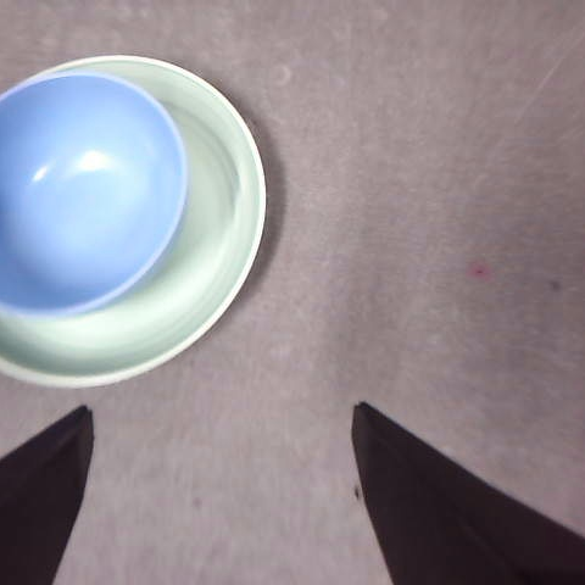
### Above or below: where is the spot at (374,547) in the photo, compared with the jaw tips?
below

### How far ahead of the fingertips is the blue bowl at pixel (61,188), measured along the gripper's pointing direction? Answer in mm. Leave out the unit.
242

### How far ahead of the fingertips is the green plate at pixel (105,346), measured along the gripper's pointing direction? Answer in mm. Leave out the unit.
175

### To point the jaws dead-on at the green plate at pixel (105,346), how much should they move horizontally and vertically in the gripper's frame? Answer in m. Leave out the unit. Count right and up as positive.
(-0.067, -0.070)

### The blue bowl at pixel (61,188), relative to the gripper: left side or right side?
left

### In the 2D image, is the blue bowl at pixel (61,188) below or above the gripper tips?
above

